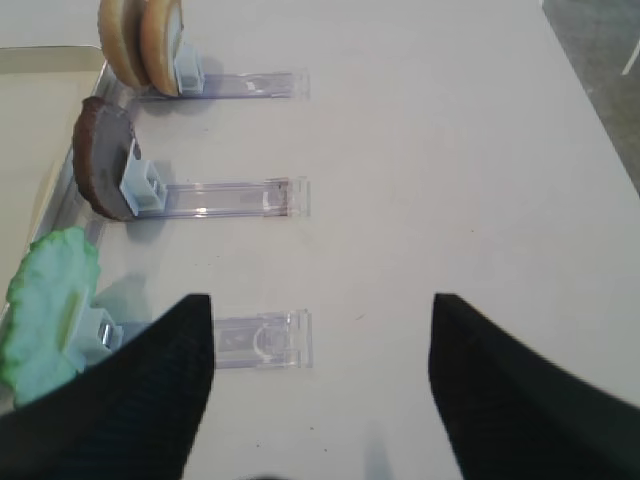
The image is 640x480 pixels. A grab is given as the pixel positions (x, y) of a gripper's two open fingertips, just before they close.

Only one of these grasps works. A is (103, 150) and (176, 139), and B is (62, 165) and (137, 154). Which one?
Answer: B

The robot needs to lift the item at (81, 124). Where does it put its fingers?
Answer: [[67, 147], [142, 143]]

